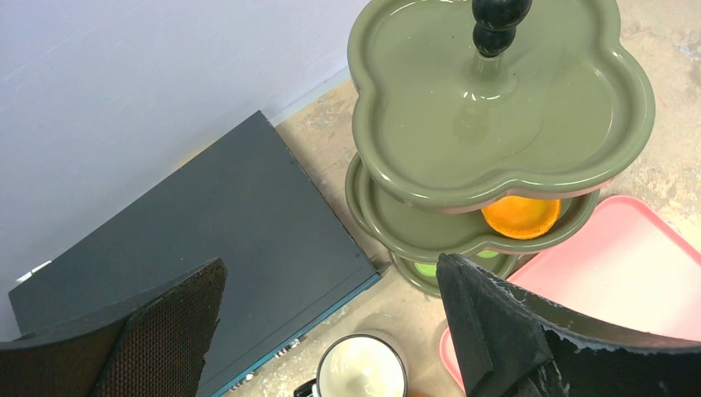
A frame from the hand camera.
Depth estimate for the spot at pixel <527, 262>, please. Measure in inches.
approximately 16.9 in
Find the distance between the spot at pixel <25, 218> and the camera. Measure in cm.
approximately 47.0 cm
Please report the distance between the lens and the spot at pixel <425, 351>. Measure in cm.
approximately 42.7 cm
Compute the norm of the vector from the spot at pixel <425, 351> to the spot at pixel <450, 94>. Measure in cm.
approximately 31.4 cm
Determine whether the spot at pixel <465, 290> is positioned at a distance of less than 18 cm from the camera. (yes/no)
yes
